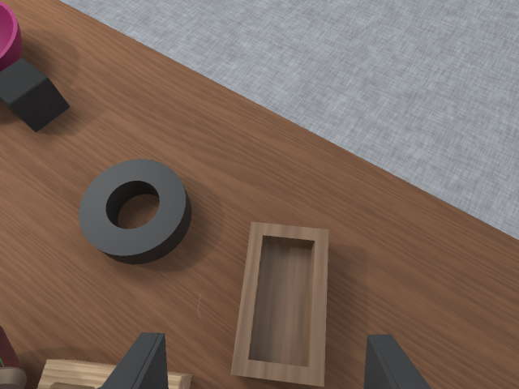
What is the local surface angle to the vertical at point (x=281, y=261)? 90°
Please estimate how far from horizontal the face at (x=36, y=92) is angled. 89°
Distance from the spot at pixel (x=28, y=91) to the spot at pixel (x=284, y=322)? 0.223 metres
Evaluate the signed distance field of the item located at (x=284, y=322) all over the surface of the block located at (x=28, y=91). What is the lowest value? 0.174 metres
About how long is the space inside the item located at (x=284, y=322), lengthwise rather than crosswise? 0.064 metres
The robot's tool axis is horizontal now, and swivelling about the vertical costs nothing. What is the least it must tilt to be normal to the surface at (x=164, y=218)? 90°
